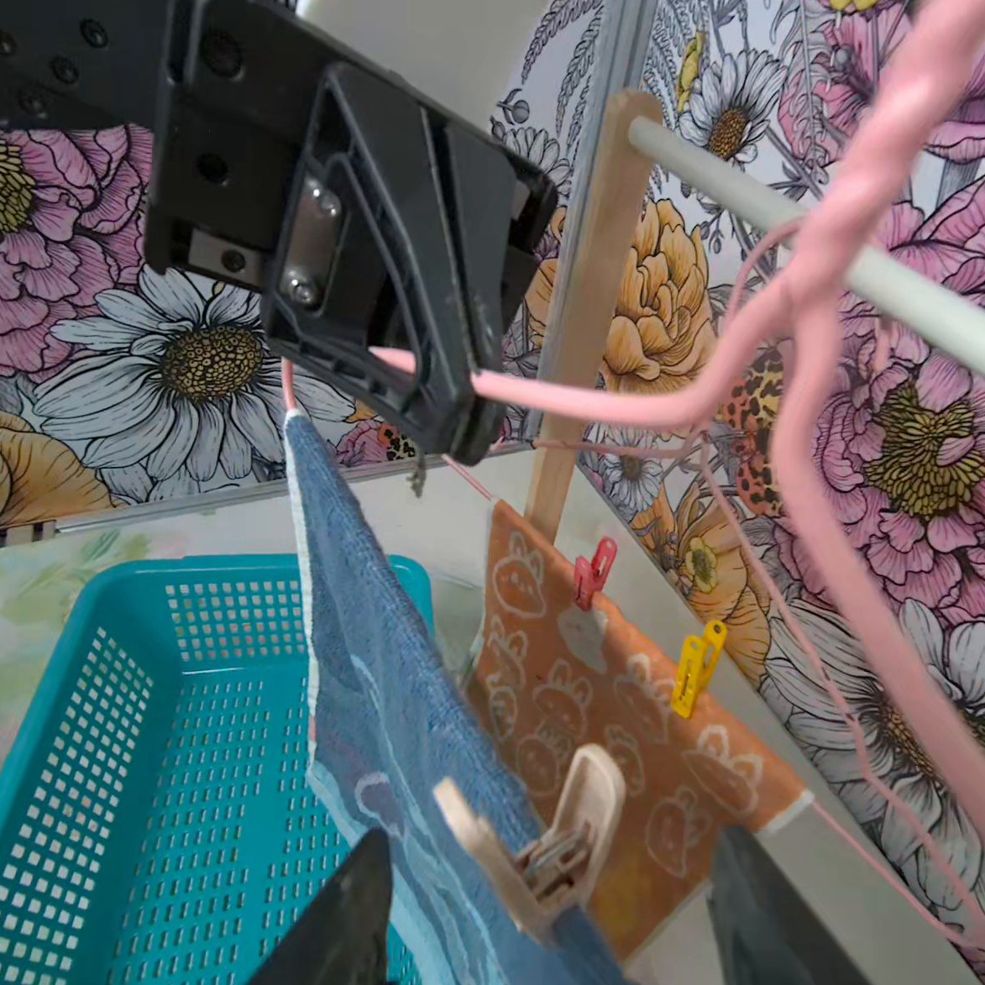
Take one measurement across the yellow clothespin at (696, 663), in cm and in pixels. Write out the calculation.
Physical size ≈ 5.5 cm
Edges: (676, 713), (714, 621)
Size in pixels = sqrt((714 - 676)^2 + (713 - 621)^2) = 100 px
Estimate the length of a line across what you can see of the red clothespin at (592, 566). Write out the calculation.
Physical size ≈ 4.5 cm
Edges: (576, 603), (606, 537)
Size in pixels = sqrt((606 - 576)^2 + (603 - 537)^2) = 72 px
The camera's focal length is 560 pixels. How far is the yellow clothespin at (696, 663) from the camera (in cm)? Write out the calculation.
Depth = focal length * physical size / size in pixels = 560 * 5.5 / 100 = 30.8 cm
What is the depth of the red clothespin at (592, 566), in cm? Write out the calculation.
Depth = focal length * physical size / size in pixels = 560 * 4.5 / 72 = 35.0 cm
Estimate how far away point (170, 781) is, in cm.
44.5
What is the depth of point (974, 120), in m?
0.372
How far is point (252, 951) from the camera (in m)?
0.383
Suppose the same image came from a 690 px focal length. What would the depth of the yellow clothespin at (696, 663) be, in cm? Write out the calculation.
Depth = focal length * physical size / size in pixels = 690 * 5.5 / 100 = 38.0 cm
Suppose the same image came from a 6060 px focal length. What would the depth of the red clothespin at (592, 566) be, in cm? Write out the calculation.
Depth = focal length * physical size / size in pixels = 6060 * 4.5 / 72 = 378.8 cm
